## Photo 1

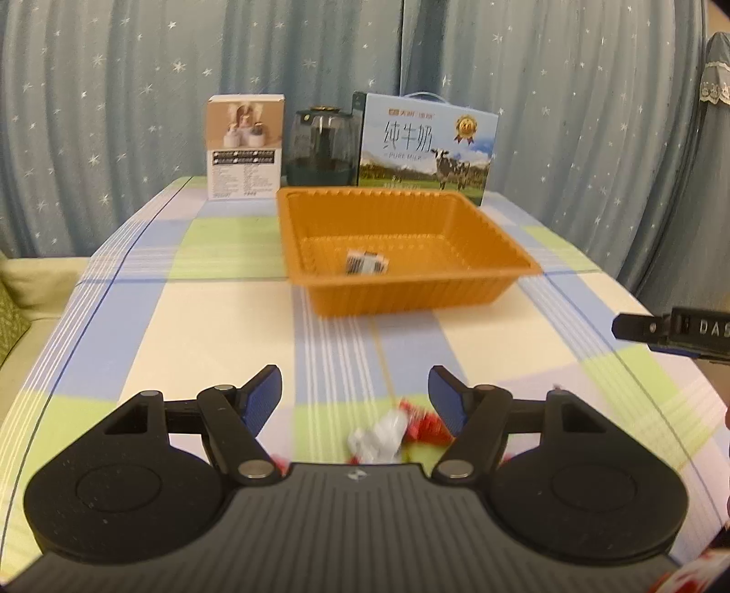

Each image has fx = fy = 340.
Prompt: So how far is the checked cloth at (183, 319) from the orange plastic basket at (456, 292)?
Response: Around 11.0 in.

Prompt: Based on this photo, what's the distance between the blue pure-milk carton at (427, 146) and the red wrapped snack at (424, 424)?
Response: Around 20.7 in.

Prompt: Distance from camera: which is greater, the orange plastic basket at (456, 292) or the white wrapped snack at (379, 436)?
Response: The orange plastic basket.

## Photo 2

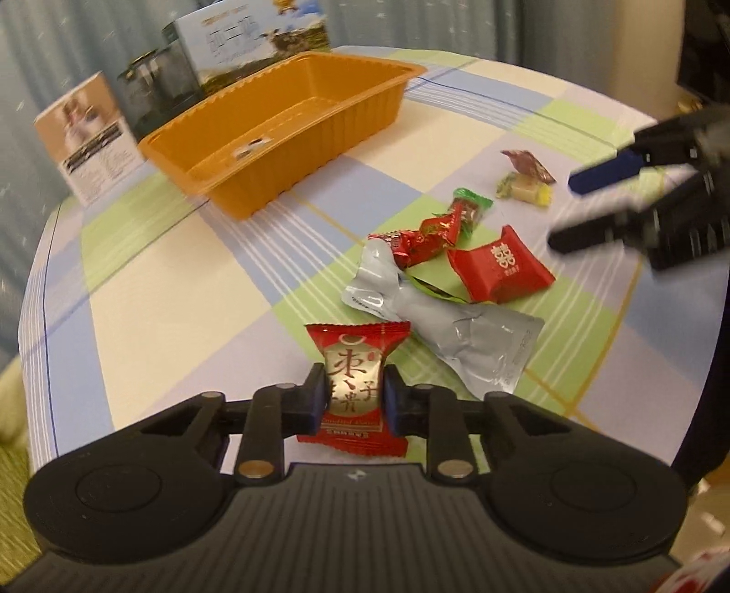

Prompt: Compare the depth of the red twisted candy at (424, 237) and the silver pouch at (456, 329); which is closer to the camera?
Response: The silver pouch.

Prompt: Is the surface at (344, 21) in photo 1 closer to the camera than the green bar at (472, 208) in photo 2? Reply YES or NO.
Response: NO.

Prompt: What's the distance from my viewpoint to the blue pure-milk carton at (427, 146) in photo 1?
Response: Around 23.3 in.

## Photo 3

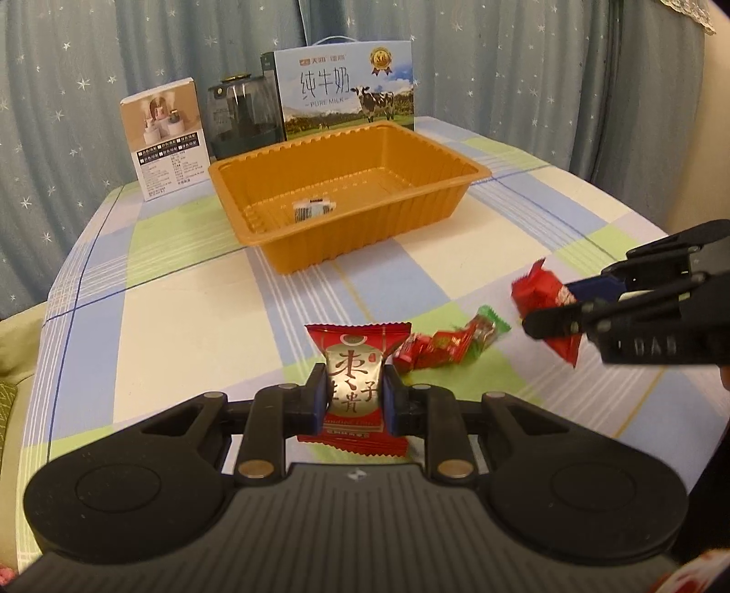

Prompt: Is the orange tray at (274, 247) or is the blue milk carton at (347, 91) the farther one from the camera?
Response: The blue milk carton.

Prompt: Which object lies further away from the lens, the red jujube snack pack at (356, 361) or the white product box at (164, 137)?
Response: The white product box.

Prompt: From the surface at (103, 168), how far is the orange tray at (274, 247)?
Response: Around 26.1 in.

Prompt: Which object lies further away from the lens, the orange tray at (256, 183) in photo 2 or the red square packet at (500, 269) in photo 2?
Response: The orange tray.

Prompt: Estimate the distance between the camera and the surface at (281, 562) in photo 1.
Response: Around 1.5 in.

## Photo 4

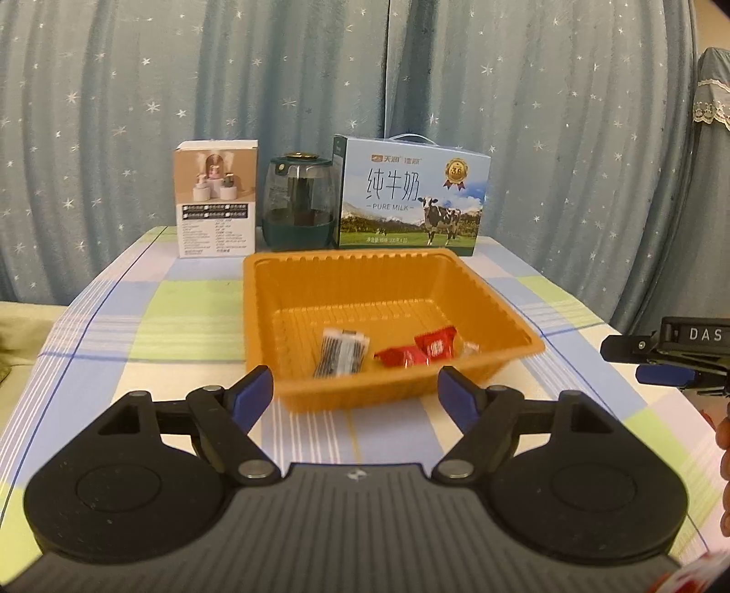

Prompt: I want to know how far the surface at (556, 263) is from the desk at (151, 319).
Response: Around 46.9 in.

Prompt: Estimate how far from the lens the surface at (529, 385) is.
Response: Around 13.1 in.

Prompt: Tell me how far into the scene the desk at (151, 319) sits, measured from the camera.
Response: Around 14.2 in.

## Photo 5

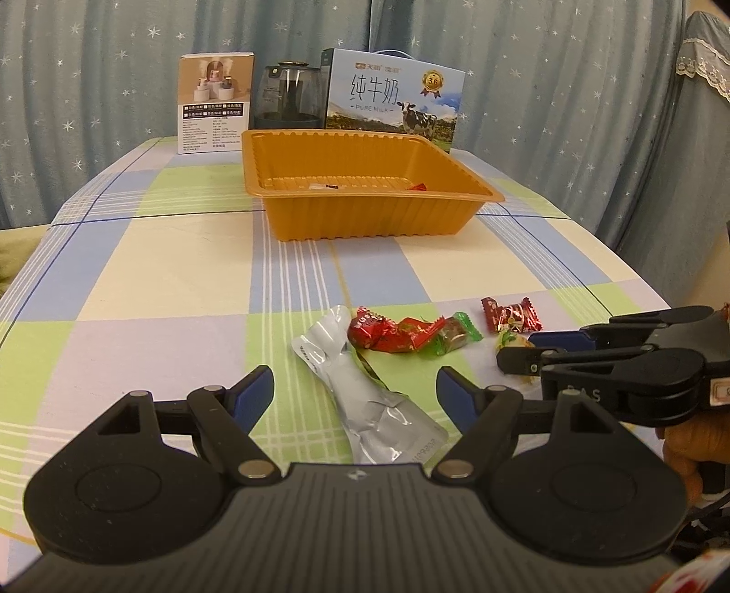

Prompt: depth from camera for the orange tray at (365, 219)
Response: Around 12.9 in.

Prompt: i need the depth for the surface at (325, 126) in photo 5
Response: Around 22.9 in.

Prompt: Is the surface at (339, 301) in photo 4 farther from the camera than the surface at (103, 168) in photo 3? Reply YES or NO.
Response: NO.

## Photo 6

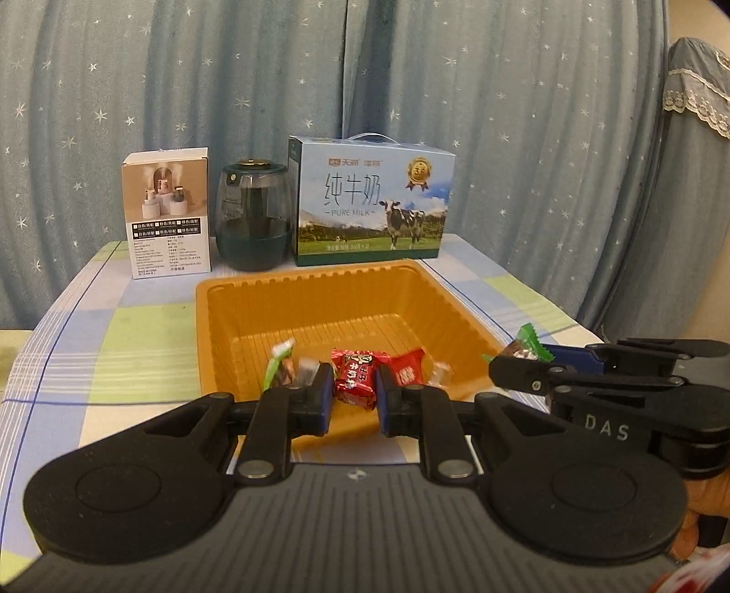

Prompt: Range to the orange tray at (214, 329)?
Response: Around 11.9 in.

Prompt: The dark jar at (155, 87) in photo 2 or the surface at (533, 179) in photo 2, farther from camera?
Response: The dark jar at (155, 87) in photo 2.

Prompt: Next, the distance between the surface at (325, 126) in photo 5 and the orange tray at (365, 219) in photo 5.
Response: Around 13.8 in.

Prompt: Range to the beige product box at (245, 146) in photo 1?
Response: Around 20.8 in.

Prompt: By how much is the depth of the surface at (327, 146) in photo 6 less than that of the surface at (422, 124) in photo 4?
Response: 8.2 in.

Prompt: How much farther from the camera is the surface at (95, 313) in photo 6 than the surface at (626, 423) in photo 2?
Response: 9.5 in.

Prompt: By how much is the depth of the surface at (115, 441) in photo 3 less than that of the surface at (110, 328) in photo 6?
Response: 11.4 in.

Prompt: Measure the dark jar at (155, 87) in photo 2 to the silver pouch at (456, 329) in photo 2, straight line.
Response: Around 22.0 in.

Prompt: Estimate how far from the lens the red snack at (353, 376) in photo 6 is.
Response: Around 5.7 in.

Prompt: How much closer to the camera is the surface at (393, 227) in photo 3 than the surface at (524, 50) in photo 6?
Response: 12.1 in.

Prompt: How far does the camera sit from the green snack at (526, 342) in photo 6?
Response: Around 7.5 in.

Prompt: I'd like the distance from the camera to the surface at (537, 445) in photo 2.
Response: Around 2.4 in.

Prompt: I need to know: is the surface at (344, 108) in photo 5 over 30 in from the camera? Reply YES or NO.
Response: NO.

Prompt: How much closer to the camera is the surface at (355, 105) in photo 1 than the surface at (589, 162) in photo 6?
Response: 12.8 in.

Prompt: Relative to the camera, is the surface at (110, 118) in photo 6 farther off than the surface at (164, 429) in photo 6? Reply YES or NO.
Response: YES.

